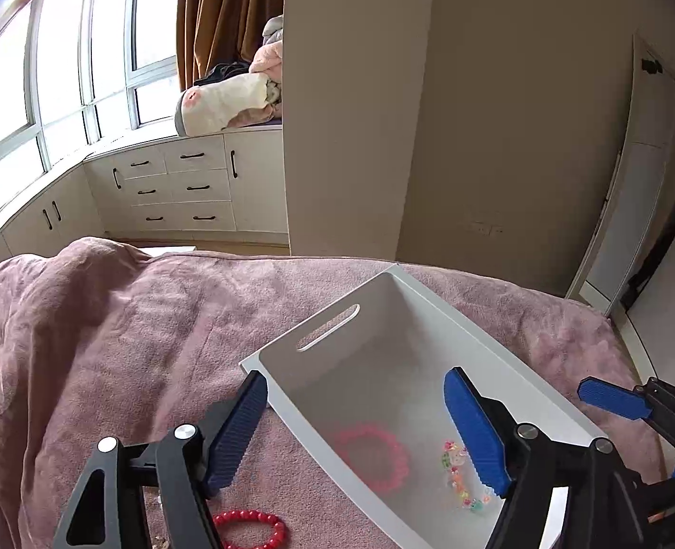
Depth-wise, the spot at 349,476 or the spot at 281,454: which comes first?
=> the spot at 349,476
whether the spot at 466,491 is farther from the viewer than the spot at 481,143
=> no
How far is the spot at 466,491 away from the spot at 163,395 (centimeters)?
=> 35.4 cm
What distance separates the spot at 163,395 from the camera (centimeters)?
=> 28.5 cm
